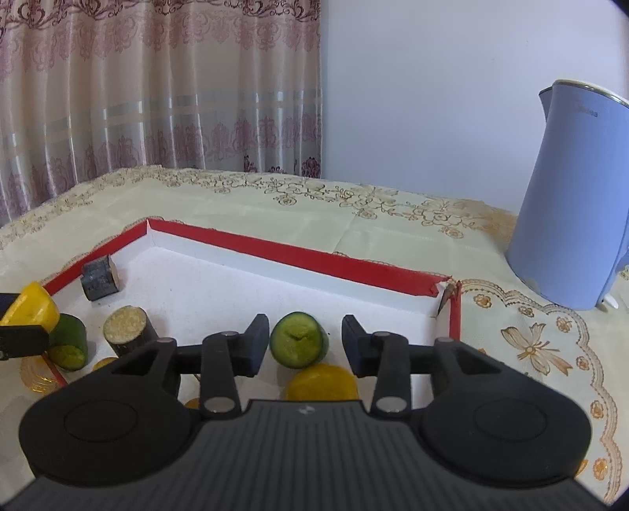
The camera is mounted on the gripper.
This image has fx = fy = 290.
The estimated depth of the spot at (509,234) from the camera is 348 mm.
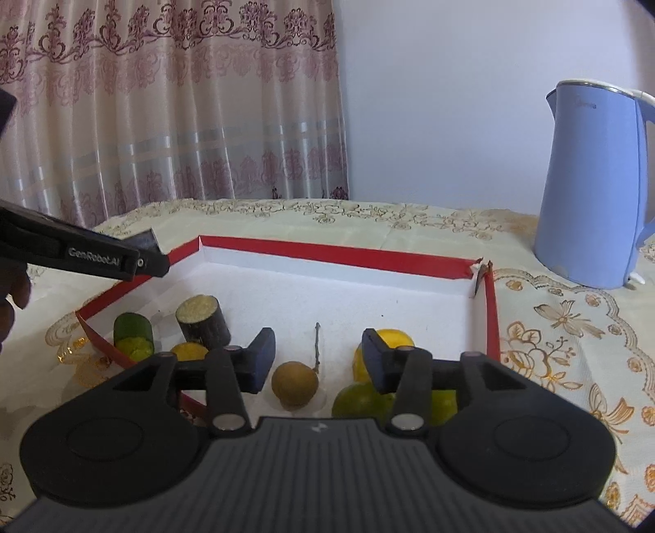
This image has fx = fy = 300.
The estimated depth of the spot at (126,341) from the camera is 186 mm.
